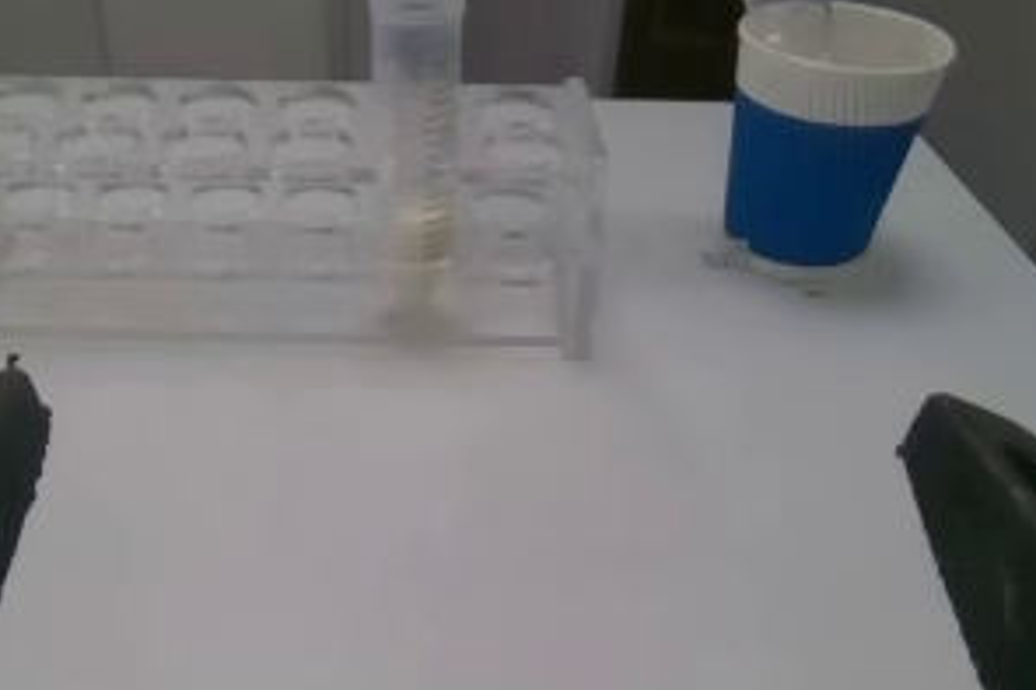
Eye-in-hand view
What's the grasp width for the cup at (845, 61)?
[1] 0.20 m [2] 0.11 m [3] 0.06 m
3

What's the biggest dimension of the cup at (845, 61)?
[1] 0.10 m [2] 0.03 m [3] 0.05 m [4] 0.02 m
1

